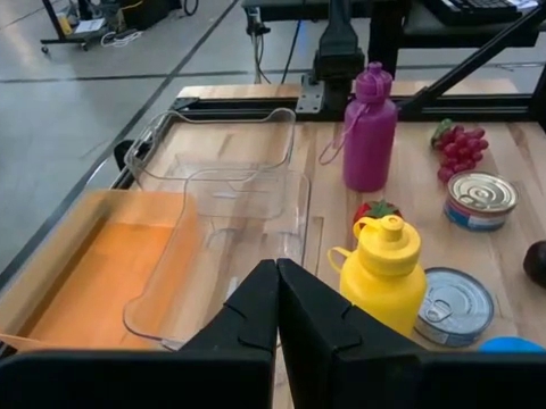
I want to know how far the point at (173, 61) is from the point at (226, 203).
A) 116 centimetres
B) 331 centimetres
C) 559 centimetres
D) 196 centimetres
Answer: B)
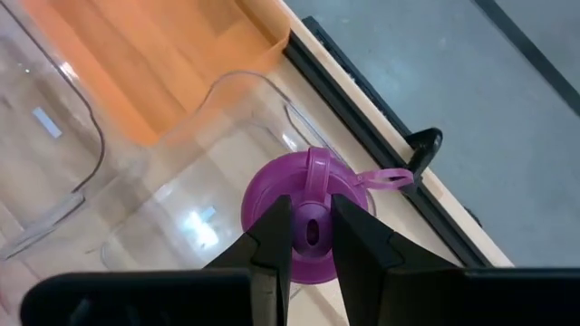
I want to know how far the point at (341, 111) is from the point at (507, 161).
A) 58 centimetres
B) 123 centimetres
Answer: B)
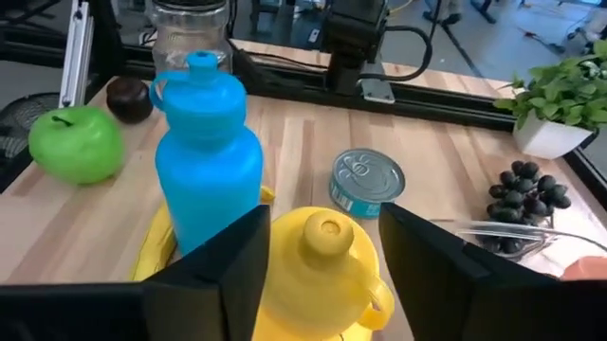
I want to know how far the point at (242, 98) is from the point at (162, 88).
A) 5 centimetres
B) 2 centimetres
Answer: A)
